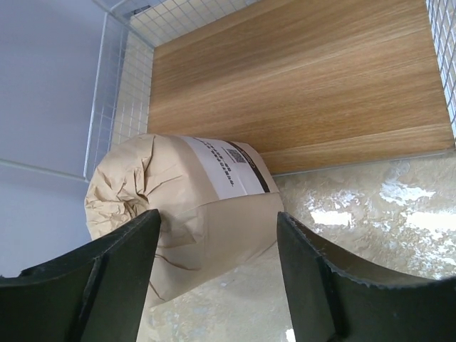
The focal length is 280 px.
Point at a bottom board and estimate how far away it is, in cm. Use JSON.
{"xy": [299, 85], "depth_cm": 24.7}
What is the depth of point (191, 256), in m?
0.150
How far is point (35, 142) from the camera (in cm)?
33.5
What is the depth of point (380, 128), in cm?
20.6
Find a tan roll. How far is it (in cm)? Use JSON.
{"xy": [186, 206], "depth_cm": 14.9}
